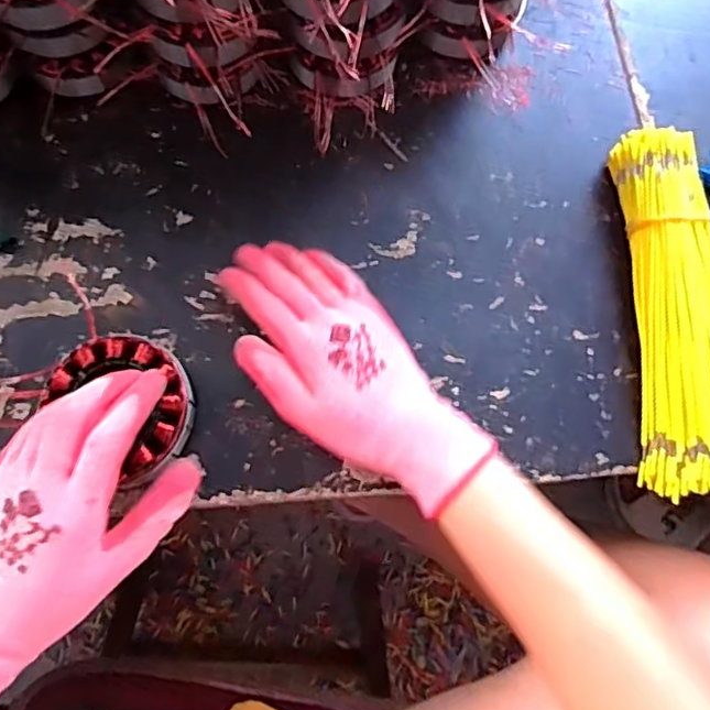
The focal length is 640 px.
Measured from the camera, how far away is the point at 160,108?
18.27 inches

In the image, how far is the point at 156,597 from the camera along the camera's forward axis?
91.9 cm

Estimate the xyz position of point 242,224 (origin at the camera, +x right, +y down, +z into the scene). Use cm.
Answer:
(-8.2, -9.6, 45.1)

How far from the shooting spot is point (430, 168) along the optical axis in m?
0.47

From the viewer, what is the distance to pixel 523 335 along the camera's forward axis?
0.45 metres

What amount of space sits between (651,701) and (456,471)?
0.421 ft

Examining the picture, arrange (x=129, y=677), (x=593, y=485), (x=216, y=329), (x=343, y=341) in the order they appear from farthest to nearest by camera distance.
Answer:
1. (x=593, y=485)
2. (x=129, y=677)
3. (x=216, y=329)
4. (x=343, y=341)

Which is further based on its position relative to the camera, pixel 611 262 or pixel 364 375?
pixel 611 262

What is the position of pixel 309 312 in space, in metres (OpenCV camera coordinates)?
(-0.029, -0.028, 0.402)

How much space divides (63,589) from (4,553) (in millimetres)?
35

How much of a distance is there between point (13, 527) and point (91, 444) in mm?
55

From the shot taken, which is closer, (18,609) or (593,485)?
(18,609)

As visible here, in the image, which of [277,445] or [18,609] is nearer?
[18,609]

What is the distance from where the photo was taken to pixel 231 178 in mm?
453

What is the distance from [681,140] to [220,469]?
1.259 feet

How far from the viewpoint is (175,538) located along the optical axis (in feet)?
3.06

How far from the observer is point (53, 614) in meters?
0.34

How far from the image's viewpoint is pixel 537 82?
491mm

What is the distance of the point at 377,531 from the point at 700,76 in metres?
0.69

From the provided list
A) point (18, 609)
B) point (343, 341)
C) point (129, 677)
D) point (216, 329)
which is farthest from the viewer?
point (129, 677)

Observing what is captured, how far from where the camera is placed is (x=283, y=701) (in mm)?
580

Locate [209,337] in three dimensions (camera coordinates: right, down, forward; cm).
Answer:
(-9.9, -1.3, 43.1)

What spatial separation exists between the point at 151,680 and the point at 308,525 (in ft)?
1.28
